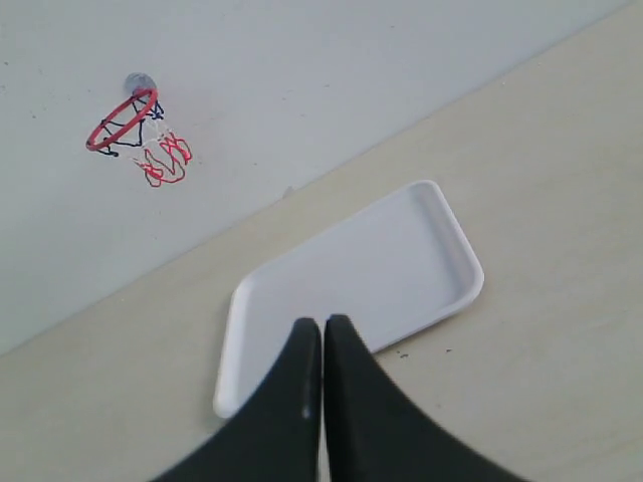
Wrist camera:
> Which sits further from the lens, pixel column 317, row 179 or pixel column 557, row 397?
My answer is pixel column 317, row 179.
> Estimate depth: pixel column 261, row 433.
Estimated at 0.071 metres.
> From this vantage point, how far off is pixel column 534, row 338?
I'd estimate 0.324 metres.
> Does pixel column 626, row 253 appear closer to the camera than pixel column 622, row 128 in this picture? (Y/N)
Y.
